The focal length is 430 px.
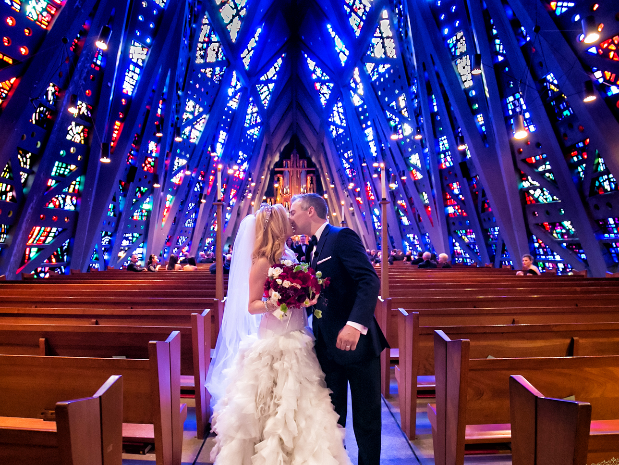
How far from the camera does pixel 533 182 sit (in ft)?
33.0

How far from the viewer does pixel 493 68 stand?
10337mm

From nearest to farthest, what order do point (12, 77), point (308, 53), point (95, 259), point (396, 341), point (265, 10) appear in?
point (396, 341) → point (12, 77) → point (95, 259) → point (265, 10) → point (308, 53)

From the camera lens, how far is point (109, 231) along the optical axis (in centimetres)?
1117

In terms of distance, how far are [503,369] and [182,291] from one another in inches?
155

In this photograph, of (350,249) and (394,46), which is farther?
(394,46)

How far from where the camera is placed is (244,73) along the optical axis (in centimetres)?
2047

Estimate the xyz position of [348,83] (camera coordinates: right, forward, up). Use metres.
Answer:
(1.72, 20.37, 6.85)

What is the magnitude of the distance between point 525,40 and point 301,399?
31.7 feet

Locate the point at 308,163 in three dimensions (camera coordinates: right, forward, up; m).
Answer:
(-0.25, 38.59, 6.12)

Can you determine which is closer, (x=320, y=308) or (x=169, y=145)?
(x=320, y=308)

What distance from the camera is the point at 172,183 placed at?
14.7 m

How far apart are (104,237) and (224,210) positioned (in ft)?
32.2

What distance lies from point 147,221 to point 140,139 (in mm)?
2672

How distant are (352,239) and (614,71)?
7061mm

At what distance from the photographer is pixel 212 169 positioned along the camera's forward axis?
18.9m

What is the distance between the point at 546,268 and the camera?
35.7ft

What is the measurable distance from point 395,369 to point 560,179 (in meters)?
7.02

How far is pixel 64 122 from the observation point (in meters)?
8.61

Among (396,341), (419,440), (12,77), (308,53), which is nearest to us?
(419,440)

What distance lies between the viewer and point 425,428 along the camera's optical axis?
3.47 m

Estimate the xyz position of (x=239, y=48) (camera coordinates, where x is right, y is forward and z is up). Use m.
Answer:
(-3.10, 18.89, 8.01)

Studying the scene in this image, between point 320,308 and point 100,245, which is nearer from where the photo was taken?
point 320,308
